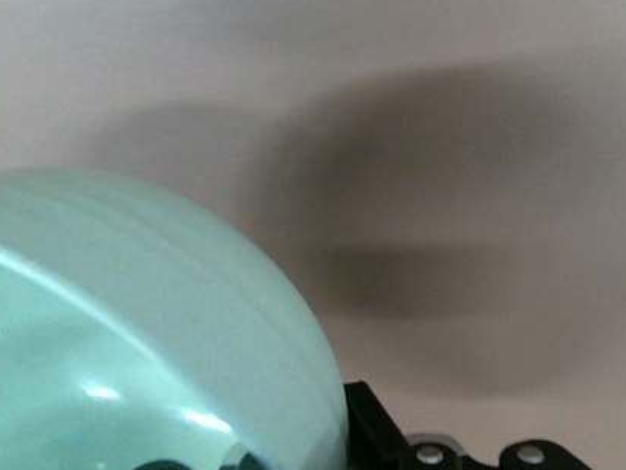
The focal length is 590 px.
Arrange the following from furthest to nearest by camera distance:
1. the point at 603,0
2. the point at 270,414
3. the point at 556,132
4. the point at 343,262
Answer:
the point at 343,262 → the point at 556,132 → the point at 603,0 → the point at 270,414

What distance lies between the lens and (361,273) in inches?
8.97

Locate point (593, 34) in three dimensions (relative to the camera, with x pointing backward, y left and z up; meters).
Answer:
(-0.163, -0.082, 0.059)

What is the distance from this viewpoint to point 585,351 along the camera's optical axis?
0.691ft

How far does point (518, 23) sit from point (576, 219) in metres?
0.068

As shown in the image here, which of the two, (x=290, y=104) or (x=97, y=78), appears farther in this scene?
(x=97, y=78)

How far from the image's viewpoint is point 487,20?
17.1cm

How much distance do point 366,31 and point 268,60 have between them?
0.037 meters

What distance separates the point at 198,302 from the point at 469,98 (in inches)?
4.68

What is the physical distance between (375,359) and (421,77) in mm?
117

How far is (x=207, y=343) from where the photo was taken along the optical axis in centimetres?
10.1

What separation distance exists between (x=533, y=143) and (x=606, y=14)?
4.4 centimetres

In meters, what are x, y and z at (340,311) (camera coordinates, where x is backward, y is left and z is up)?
(-0.239, -0.011, -0.030)

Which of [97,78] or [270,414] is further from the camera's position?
[97,78]

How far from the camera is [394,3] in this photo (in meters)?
0.179

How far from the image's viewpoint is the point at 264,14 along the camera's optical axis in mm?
195

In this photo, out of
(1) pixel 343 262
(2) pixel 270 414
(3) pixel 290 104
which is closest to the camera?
(2) pixel 270 414

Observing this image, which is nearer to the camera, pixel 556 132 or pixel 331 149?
pixel 556 132

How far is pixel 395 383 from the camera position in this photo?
247 mm

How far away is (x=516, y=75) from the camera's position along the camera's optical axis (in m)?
0.176

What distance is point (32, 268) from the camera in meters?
0.094

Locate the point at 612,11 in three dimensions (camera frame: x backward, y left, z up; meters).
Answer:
(-0.158, -0.086, 0.064)

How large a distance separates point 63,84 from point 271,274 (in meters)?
0.157
